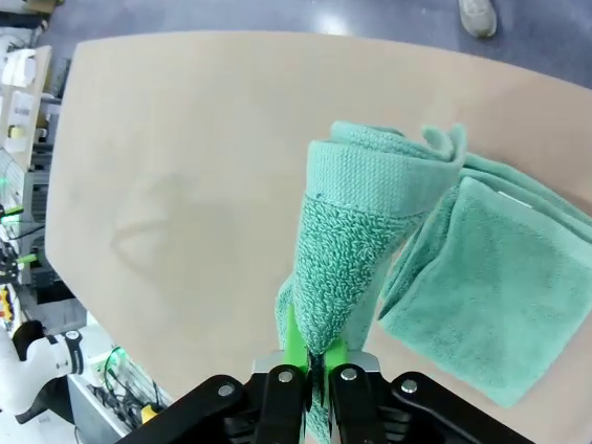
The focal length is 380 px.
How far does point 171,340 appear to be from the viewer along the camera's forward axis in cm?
58.0

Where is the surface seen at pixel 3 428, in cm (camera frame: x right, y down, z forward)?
(-230.9, 160.3, 200.3)

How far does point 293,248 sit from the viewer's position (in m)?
0.44

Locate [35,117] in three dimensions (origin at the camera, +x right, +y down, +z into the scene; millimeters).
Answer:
(-1247, -503, 1468)

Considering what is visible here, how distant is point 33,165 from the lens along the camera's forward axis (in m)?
1.54

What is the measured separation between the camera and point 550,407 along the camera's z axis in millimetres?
277

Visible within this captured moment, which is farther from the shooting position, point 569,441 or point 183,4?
point 183,4

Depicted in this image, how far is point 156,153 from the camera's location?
1.918 feet

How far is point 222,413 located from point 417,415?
0.169 ft

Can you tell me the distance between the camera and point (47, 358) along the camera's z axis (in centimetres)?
78.0

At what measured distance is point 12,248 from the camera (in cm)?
158.9

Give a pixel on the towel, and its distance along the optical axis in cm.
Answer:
(458, 275), 30.6 cm

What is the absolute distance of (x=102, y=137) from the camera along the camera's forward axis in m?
0.70

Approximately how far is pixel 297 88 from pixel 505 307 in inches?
12.79

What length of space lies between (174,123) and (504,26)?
108.9cm

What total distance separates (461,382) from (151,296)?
49.6 cm

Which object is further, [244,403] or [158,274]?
[158,274]

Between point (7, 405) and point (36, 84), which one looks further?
point (36, 84)
